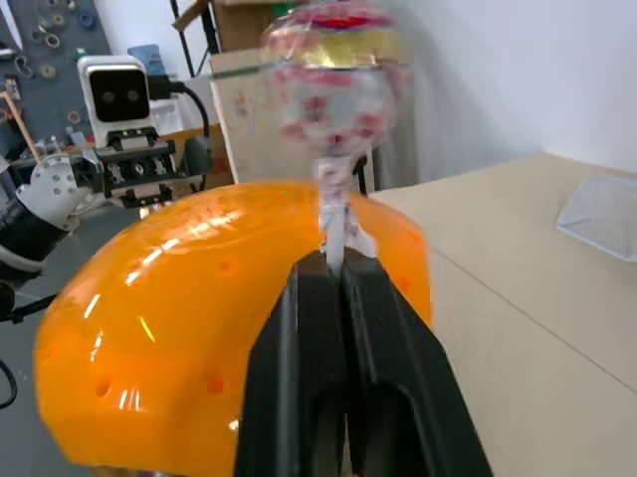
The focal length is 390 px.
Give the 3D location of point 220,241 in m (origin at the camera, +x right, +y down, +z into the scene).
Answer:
(-0.029, 0.001, 0.122)

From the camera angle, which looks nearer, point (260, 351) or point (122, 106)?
point (260, 351)

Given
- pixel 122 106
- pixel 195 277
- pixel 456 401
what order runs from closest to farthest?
pixel 456 401
pixel 195 277
pixel 122 106

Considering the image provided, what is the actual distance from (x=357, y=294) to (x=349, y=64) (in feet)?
0.205

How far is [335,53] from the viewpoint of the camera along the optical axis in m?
0.102

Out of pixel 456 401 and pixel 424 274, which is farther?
pixel 424 274

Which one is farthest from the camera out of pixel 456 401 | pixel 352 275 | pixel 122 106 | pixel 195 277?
pixel 122 106

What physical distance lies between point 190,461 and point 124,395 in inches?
0.92

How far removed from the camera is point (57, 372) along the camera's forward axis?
0.351ft

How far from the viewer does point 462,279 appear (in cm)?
45.7

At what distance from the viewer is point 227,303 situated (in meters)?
0.107

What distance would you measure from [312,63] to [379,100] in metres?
0.020

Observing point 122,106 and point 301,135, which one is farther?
point 122,106

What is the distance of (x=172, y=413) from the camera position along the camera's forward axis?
9.5cm

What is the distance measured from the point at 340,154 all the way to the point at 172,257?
2.36 inches

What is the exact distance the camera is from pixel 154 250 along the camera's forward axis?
122 millimetres

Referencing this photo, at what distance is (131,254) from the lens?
0.123 metres

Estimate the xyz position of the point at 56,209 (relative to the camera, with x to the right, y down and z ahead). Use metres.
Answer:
(-0.222, -0.026, 0.334)

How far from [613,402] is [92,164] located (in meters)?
0.440

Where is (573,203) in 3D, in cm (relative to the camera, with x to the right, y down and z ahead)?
(35.3, -4.8, 52.0)

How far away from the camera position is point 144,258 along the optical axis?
0.120 meters

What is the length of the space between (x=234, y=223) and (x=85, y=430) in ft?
0.232

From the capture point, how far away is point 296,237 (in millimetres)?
123
